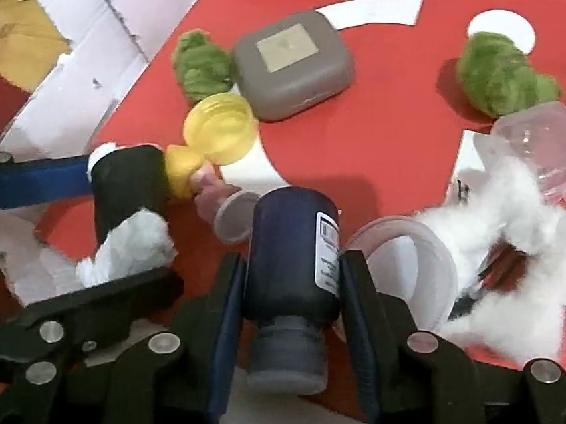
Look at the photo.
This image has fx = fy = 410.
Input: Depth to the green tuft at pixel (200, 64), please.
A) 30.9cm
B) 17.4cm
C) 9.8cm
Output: B) 17.4cm
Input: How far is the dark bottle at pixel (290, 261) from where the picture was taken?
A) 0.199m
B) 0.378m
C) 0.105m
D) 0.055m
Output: C) 0.105m
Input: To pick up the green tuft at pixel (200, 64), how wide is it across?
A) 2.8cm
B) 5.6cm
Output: A) 2.8cm
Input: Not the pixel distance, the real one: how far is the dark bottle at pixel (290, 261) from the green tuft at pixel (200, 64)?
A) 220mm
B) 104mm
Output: B) 104mm
